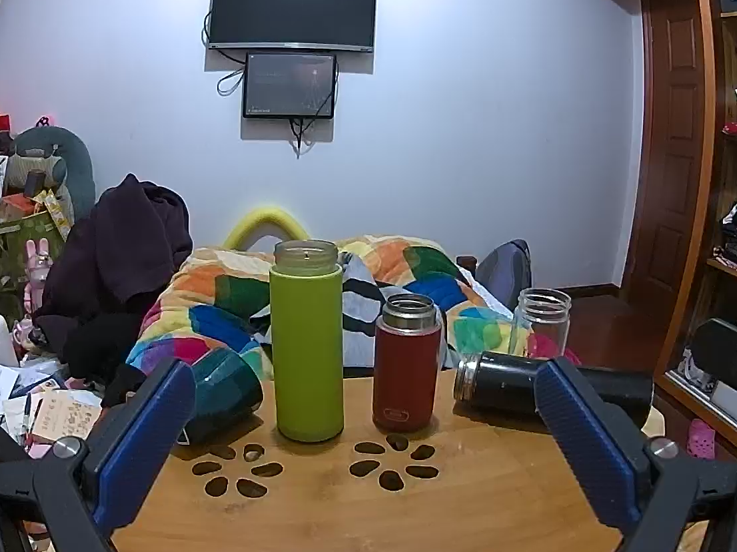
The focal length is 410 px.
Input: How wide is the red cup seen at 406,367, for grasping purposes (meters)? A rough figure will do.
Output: 0.06 meters
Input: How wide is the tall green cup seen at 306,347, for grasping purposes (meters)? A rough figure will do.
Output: 0.06 meters
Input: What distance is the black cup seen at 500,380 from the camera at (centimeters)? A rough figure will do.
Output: 37 centimeters
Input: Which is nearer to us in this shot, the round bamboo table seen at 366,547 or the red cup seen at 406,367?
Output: the round bamboo table
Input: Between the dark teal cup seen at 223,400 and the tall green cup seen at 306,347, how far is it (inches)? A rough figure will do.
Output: 4 inches
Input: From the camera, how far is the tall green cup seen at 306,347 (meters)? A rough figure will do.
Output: 0.33 meters
